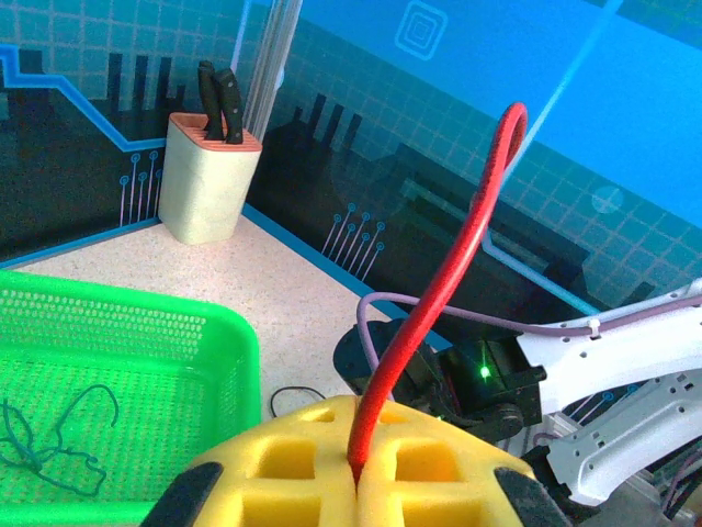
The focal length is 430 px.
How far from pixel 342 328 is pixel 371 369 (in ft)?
1.494

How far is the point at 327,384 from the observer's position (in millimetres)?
655

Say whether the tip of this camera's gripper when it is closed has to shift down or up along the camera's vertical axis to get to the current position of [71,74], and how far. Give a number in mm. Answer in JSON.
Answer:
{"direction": "up", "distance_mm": 284}

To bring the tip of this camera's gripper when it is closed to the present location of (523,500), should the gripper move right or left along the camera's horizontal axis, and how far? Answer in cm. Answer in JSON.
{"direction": "right", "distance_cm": 2.2}

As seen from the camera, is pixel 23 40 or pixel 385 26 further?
pixel 385 26

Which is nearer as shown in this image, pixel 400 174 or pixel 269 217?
pixel 400 174

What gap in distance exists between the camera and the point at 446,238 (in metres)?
0.808

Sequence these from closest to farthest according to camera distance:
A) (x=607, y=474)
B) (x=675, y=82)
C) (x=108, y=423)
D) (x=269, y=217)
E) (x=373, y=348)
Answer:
(x=373, y=348), (x=607, y=474), (x=108, y=423), (x=675, y=82), (x=269, y=217)

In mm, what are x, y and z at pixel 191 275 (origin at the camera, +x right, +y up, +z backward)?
(-274, -21, -732)

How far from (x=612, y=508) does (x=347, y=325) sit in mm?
519

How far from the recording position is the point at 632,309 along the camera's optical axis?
368 millimetres

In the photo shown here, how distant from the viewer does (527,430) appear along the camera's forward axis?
0.742 m

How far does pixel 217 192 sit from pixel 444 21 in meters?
0.473

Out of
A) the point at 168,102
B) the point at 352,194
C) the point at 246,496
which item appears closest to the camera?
the point at 246,496

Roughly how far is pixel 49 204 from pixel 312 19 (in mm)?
546

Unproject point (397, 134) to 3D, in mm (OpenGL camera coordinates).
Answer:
(86, 236, -784)

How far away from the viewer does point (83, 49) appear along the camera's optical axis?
555 mm

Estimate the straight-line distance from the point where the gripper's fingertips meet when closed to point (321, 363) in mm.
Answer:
608

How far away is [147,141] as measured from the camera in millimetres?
722

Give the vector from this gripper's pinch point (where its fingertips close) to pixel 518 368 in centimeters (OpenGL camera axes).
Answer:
(13.9, -5.4, -26.2)

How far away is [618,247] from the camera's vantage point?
678 mm

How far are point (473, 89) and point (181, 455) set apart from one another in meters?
0.676

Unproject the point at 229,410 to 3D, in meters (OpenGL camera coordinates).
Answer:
(-0.145, -0.176, -0.510)

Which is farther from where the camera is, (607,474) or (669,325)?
(607,474)

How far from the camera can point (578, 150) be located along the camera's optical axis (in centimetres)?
65.9

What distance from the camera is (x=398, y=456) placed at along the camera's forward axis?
71 millimetres

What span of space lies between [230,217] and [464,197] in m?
0.436
